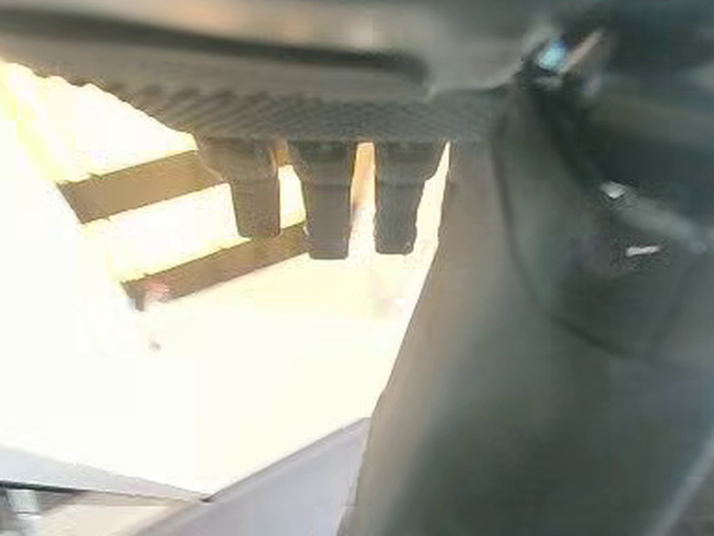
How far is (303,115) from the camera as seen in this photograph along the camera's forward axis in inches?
2.80

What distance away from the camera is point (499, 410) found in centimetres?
6.2

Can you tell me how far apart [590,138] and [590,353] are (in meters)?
0.02

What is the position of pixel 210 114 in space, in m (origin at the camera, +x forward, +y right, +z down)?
(0.072, -0.018, -0.019)

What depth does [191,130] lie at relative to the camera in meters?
0.08

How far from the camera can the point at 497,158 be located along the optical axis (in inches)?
2.33

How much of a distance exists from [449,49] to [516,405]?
0.04 m

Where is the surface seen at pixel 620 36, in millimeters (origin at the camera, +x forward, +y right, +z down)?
(53, 25, -22)

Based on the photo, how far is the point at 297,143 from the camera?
89 mm

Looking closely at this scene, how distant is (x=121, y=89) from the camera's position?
0.221 feet

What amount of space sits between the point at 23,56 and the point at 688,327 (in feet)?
0.24

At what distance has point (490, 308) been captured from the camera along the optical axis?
0.197ft

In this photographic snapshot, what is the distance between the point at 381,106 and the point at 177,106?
0.081ft

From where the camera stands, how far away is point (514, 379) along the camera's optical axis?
60mm

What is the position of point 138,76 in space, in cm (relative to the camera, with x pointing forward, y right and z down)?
(6.4, -2.3, -2.0)

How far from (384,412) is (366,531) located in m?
0.02

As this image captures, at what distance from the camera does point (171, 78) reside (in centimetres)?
6.4
